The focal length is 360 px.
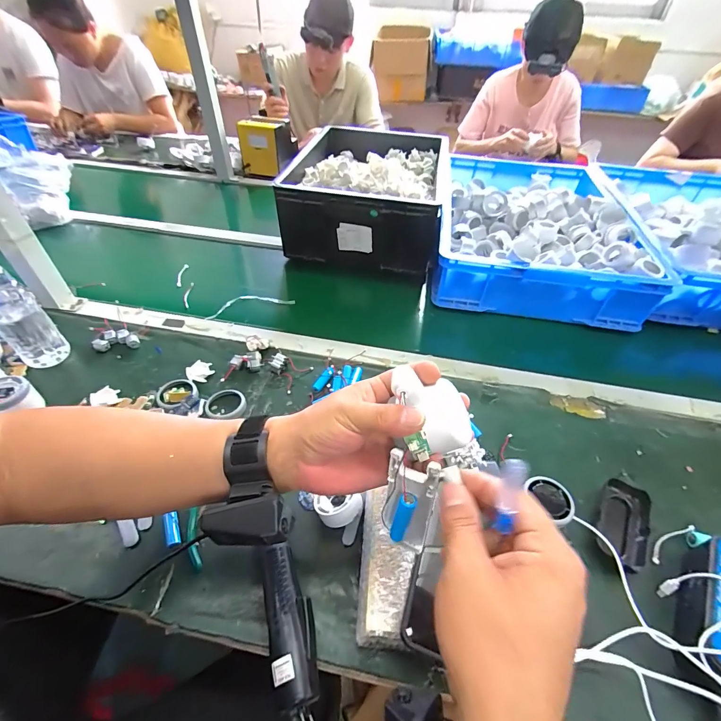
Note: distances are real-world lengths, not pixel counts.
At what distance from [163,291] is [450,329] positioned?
0.825 meters

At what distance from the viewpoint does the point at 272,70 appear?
4.046 feet

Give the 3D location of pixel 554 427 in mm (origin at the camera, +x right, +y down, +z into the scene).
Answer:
(296, 102, 555)

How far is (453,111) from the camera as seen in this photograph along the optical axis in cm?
235.9

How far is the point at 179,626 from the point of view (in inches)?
14.45

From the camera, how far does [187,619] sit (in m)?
0.373

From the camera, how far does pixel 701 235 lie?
2.760 feet

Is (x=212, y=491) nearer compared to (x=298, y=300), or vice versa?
(x=212, y=491)

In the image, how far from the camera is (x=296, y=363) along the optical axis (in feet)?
2.042

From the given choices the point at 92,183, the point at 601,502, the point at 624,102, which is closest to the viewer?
the point at 601,502

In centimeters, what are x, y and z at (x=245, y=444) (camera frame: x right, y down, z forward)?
(-9.3, 6.7, 29.3)

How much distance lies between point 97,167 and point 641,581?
1.642m

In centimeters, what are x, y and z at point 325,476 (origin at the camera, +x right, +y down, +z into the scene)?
(-2.8, 9.3, 29.1)

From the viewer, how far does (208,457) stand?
11.76 inches

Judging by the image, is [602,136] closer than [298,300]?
No

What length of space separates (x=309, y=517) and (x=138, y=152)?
1386 mm

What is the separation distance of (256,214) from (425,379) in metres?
1.092

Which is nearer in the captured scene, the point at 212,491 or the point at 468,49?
the point at 212,491

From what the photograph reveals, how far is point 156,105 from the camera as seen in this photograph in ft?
4.637

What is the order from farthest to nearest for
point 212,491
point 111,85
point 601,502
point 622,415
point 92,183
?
point 111,85 > point 92,183 > point 622,415 > point 601,502 > point 212,491

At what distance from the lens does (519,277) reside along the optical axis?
0.663 m

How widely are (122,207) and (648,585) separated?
1.631m

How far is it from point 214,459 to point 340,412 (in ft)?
0.373
